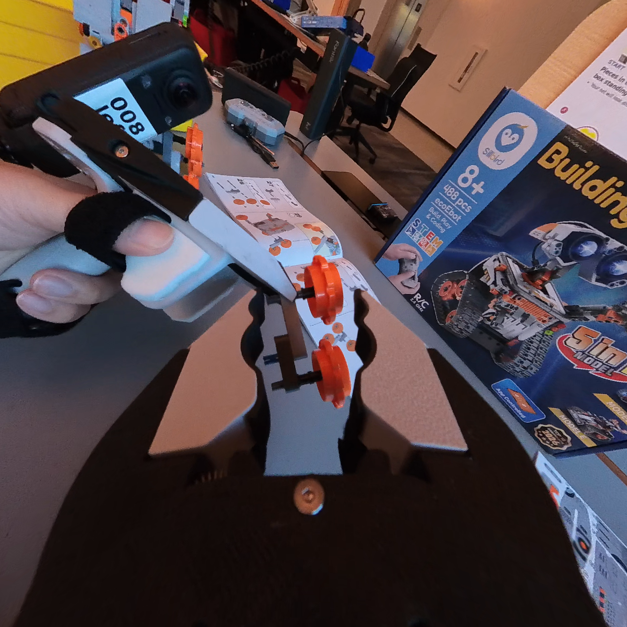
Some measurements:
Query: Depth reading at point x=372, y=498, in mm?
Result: 50 millimetres.
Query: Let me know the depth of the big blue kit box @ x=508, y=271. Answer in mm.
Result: 276 millimetres.
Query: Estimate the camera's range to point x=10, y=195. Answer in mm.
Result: 110 millimetres.
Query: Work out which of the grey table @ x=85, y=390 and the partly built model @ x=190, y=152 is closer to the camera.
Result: The grey table.
